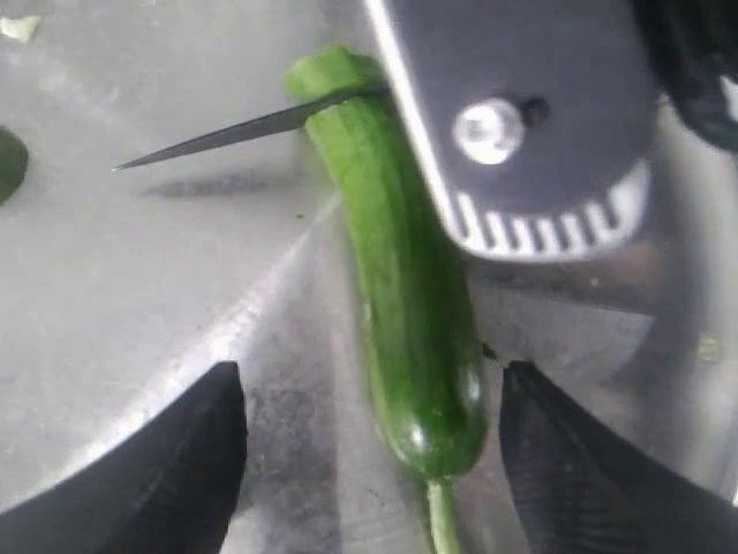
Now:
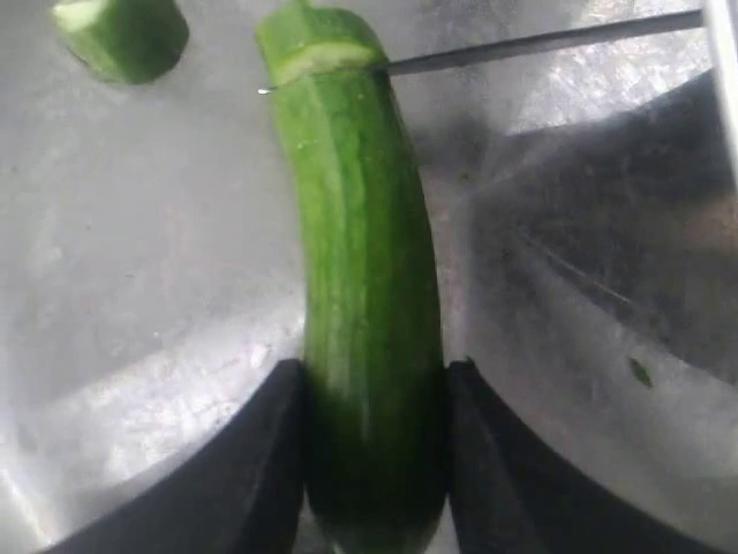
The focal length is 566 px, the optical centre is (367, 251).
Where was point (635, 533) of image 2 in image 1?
on the gripper
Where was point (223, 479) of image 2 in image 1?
on the gripper
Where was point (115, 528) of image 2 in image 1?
on the gripper
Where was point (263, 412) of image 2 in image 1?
on the gripper
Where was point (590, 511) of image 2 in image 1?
on the gripper
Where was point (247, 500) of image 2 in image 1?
on the gripper
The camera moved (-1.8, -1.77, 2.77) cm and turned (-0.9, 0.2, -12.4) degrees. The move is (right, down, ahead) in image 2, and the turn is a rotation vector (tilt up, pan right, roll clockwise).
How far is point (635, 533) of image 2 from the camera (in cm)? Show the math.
In image 1: it moves with the camera, so can't triangulate
Depth by eye ≈ 6.2 cm
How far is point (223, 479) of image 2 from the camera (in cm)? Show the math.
In image 1: it moves with the camera, so can't triangulate
Depth by eye ≈ 7.5 cm
